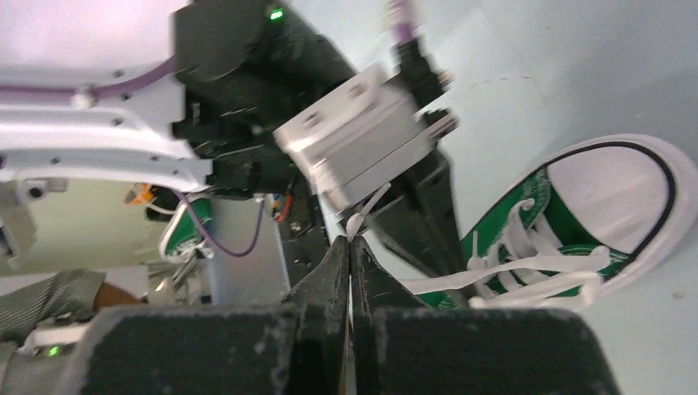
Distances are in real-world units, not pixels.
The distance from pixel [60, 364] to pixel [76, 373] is 1052 mm.
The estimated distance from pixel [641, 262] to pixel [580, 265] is 33 mm.
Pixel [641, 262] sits 202 mm from the camera.
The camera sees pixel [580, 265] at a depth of 207 mm.
